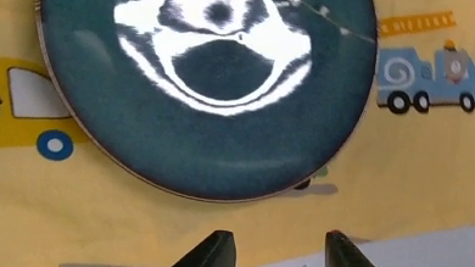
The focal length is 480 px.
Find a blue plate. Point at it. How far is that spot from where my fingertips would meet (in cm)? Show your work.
Where the fingertips would meet: at (277, 240), depth ≈ 14.9 cm
Blue plate: at (207, 16), depth ≈ 30.5 cm
Ahead = object depth - fingertip depth = 30.5 - 14.9 = 15.6 cm
Right of the fingertips ≈ -5.1 cm
Down from the fingertips ≈ -12.7 cm
Total distance = sqrt(ahead^2 + right^2 + down^2) = sqrt(15.6^2 + (-5.1)^2 + (-12.7)^2) = 20.8 cm
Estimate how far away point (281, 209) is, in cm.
34.1
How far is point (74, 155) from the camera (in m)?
0.277
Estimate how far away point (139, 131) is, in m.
0.282
